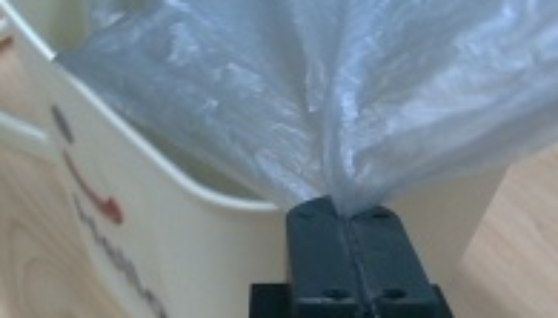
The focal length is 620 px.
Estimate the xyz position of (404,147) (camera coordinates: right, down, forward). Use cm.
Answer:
(2.0, -0.2, 9.9)

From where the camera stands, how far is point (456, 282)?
303 millimetres

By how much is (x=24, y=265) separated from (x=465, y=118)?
0.261 m

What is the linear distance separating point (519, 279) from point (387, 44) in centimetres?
24.1

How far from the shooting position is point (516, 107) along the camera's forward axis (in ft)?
0.308

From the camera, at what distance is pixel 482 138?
96mm

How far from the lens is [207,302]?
17.9 cm

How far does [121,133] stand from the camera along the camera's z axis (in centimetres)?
15.5

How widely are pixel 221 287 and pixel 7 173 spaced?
0.224 m

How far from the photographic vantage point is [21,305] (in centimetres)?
28.3

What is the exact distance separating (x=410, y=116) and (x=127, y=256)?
0.151 m

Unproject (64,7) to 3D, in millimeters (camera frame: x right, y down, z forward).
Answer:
(-82, -57, 242)

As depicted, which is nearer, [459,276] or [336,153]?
[336,153]

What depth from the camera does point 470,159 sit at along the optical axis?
0.099m

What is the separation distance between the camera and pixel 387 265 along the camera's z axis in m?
0.088

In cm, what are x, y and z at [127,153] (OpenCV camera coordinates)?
(-3.9, -0.1, 16.2)

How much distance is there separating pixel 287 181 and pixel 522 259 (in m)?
0.239

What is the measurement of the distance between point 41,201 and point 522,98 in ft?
0.948

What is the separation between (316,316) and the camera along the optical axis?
8.0 centimetres
